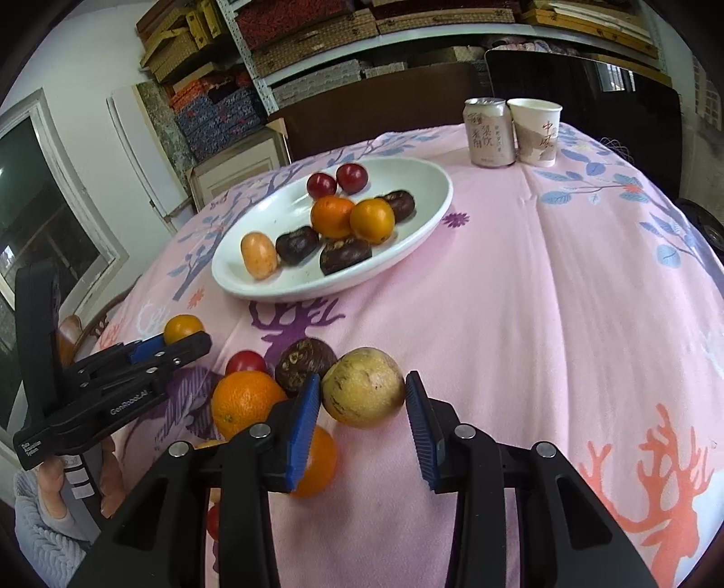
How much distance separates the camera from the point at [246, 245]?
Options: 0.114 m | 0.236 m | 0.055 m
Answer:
0.236 m
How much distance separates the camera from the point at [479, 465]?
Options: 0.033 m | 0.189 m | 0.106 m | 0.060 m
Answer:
0.060 m
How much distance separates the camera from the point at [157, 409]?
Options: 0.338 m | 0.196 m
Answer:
0.196 m
